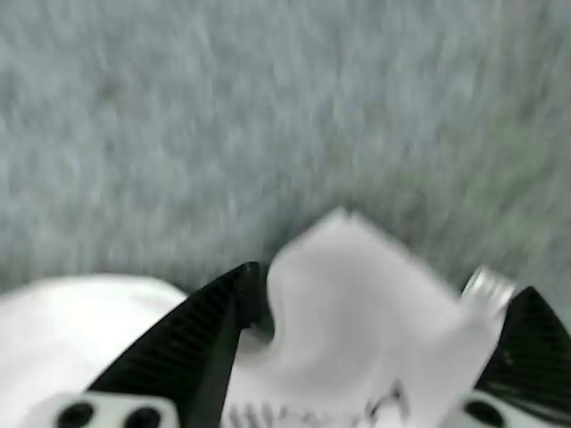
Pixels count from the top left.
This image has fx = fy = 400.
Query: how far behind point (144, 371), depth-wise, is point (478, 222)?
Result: 0.045 metres
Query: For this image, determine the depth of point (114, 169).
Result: 0.121 metres
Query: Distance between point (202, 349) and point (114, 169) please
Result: 0.061 metres
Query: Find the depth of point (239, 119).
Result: 0.114 metres
